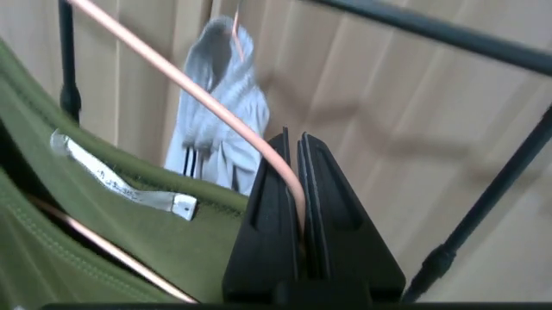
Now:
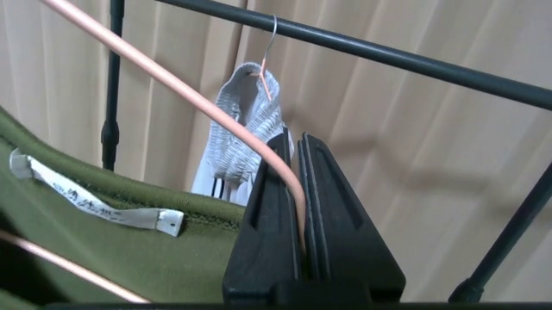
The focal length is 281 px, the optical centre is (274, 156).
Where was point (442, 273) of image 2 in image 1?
[419, 237]
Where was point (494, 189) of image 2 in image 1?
[473, 155]
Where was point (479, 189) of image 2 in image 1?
[458, 155]
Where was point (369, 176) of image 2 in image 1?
[351, 143]
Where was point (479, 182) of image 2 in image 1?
[459, 148]
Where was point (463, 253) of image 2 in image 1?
[440, 218]
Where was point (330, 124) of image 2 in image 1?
[312, 89]
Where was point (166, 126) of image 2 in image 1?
[138, 92]
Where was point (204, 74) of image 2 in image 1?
[175, 34]
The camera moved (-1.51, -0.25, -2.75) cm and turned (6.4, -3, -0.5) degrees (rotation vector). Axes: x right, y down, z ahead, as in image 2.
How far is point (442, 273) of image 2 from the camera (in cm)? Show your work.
Match in image 1: (419, 237)
Lens distortion: small
With the camera's turn undone = (419, 237) rotated by (-6.4, 3, 0.5) degrees = (444, 277)
Parallax in y = 277 - 273 = 4 px, too small to triangulate
Depth ≈ 75.8 cm
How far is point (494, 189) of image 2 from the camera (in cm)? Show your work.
Match in image 1: (473, 155)
Lens distortion: small
With the camera's turn undone = (473, 155) rotated by (-6.4, 3, 0.5) degrees = (497, 189)
Parallax in x = 497 - 494 = 3 px, too small to triangulate
Depth ≈ 65.7 cm
